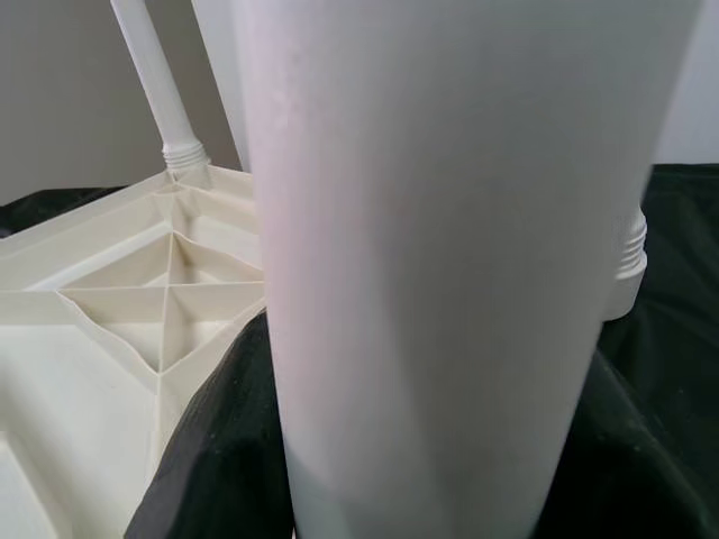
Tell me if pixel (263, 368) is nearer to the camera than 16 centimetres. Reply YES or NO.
YES
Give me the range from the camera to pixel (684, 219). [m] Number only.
0.405
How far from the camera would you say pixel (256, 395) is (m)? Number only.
0.062
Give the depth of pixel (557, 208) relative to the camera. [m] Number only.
0.047
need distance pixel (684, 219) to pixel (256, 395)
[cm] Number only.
46.3
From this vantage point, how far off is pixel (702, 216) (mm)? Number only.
403
